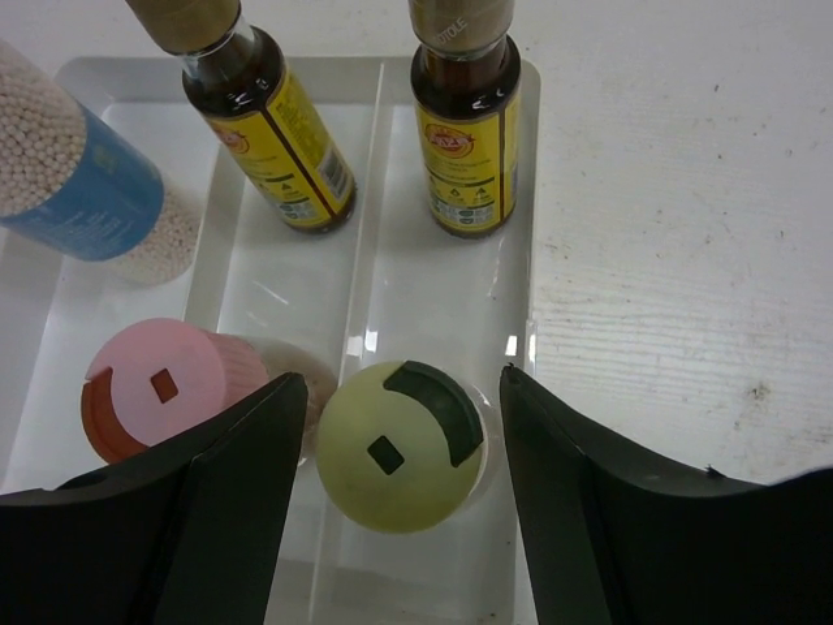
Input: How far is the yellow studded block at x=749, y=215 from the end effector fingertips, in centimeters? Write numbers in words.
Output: No yellow studded block in view
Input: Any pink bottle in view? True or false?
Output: True
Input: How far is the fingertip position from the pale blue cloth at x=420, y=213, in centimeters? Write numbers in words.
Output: Not in frame
